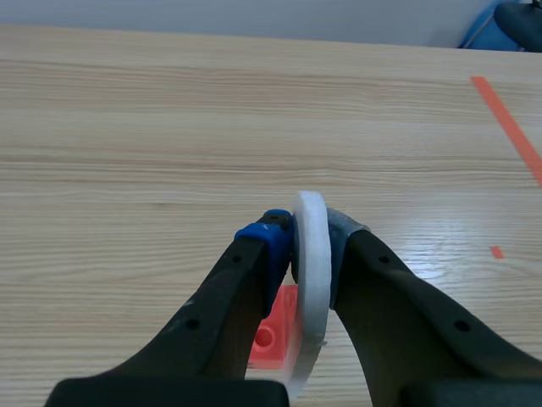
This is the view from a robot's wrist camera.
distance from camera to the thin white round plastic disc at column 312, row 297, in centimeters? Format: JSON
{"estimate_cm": 11.4}
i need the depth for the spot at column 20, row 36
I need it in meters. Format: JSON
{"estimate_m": 0.361}
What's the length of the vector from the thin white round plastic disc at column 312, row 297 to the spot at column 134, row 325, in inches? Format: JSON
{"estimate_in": 5.5}
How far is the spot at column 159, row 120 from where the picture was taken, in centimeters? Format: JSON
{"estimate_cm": 30.5}
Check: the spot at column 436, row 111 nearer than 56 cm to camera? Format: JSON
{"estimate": true}
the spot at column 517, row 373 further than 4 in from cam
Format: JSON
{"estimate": false}
